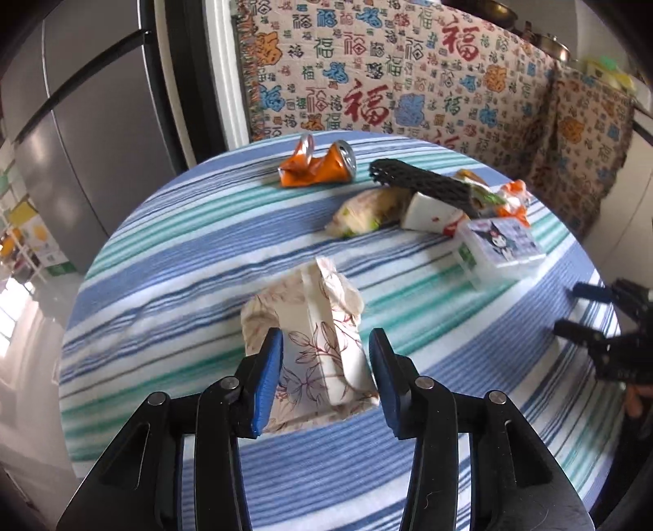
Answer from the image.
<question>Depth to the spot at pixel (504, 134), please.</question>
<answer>21.8 inches.</answer>
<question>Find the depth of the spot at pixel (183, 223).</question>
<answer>9.6 inches.</answer>
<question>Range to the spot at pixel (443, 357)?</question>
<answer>5.8 inches.</answer>
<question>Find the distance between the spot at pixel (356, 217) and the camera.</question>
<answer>8.1 inches.</answer>
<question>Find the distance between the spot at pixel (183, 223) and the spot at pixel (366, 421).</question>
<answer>10.0 inches.</answer>
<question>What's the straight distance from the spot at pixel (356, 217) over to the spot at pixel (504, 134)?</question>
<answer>29.4 inches.</answer>
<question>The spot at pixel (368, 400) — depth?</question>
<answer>3.7 inches.</answer>
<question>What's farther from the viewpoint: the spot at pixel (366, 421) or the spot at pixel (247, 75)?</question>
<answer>The spot at pixel (247, 75).</answer>
